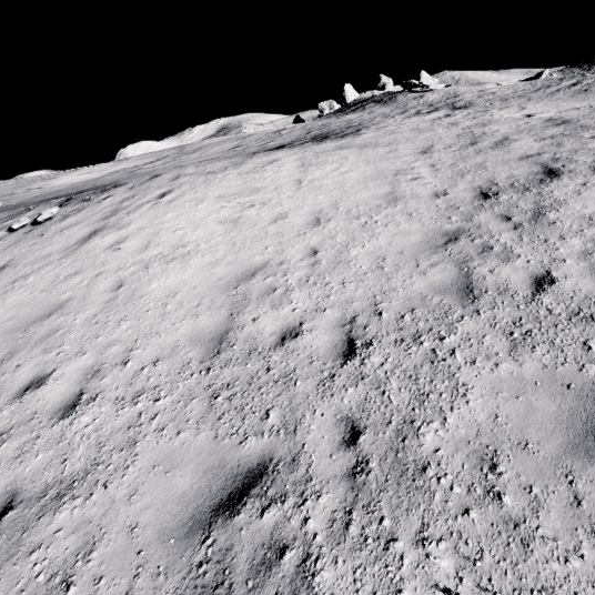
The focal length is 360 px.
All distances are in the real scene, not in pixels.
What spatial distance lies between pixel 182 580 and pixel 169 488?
941 mm

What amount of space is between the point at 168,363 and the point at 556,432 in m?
5.17

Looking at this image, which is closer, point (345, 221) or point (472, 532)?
point (472, 532)

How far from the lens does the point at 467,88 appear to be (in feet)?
101

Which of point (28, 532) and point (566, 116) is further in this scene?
point (566, 116)

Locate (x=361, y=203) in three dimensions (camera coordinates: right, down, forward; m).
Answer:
(1.65, -2.40, 8.96)

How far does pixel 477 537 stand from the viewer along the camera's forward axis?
3.01 meters

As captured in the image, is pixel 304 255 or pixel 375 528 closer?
pixel 375 528

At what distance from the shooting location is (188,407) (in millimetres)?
4943

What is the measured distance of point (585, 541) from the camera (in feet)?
9.17

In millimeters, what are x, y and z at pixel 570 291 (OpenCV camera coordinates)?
(4113, -95, 5118)

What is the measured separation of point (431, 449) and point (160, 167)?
2485 cm

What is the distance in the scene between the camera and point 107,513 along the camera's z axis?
4003 millimetres

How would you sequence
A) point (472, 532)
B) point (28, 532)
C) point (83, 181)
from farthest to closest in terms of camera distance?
point (83, 181), point (28, 532), point (472, 532)

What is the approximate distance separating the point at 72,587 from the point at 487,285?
20.7 feet

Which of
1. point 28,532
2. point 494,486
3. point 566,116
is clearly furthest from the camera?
point 566,116

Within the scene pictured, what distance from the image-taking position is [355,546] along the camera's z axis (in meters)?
3.18

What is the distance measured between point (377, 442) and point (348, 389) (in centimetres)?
82

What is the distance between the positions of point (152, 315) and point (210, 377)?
6.89 feet

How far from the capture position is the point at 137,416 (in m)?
5.02

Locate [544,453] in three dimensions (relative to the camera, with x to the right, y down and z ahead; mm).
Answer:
(2457, 1545, 3403)

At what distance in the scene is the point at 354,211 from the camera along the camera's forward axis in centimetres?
867

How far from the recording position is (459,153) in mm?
11368
